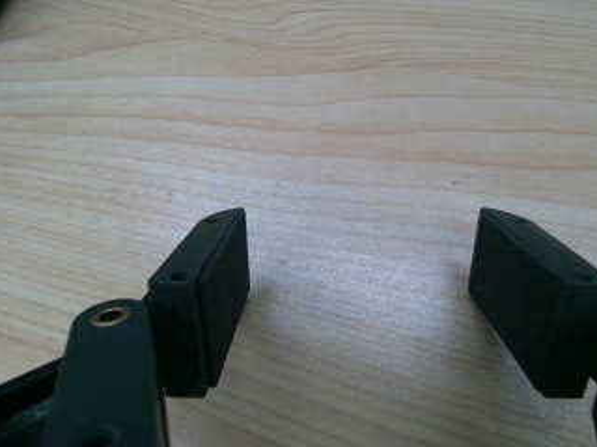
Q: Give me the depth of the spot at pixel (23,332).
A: roughly 11 cm
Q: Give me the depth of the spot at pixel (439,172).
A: roughly 12 cm
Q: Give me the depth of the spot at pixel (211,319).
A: roughly 7 cm
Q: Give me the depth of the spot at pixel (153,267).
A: roughly 12 cm
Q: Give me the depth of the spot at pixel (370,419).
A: roughly 9 cm
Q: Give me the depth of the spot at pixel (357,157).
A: roughly 13 cm
